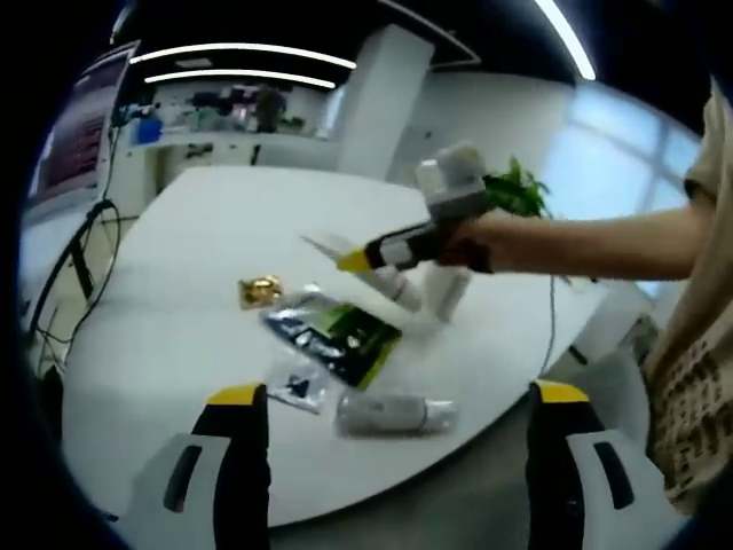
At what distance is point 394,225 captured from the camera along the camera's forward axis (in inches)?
27.86

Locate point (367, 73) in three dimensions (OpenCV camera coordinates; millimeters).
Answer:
(-254, -2307, 1949)

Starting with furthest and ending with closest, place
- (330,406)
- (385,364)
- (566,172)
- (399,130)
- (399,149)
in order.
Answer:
1. (399,149)
2. (399,130)
3. (566,172)
4. (385,364)
5. (330,406)

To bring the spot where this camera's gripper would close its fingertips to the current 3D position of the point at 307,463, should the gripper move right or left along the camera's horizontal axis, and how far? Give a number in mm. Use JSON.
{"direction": "left", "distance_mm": 68}

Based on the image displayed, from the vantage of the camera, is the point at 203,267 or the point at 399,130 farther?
the point at 399,130

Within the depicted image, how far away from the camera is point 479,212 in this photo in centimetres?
22.7

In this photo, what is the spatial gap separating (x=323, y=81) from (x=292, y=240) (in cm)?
563.6

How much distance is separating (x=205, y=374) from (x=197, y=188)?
0.67 metres

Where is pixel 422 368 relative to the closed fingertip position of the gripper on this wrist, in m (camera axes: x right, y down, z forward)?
(0.043, 0.058, 0.169)

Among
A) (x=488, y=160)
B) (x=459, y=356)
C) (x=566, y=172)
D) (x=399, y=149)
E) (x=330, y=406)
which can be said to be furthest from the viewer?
(x=399, y=149)

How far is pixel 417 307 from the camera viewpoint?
0.31m

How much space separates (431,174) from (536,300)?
544 millimetres

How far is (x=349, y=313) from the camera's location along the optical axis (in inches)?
13.06

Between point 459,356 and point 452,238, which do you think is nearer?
point 452,238

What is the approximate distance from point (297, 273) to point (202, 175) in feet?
2.38

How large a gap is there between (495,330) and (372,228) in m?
0.40

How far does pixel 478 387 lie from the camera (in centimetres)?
28.8

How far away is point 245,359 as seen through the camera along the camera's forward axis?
0.22m

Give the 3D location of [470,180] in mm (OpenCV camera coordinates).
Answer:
(77, -97, 210)

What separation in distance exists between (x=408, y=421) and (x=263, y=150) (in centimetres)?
132.5

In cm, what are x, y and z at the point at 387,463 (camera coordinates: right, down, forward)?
(-0.2, 16.7, 17.9)

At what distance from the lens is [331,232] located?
0.54m

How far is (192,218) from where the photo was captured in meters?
0.40

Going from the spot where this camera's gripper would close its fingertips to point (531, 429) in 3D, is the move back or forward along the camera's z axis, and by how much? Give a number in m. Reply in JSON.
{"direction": "back", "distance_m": 0.044}

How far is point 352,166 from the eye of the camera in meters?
2.66

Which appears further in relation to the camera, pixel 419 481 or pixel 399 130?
pixel 399 130

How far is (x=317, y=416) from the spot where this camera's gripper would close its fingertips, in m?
0.13
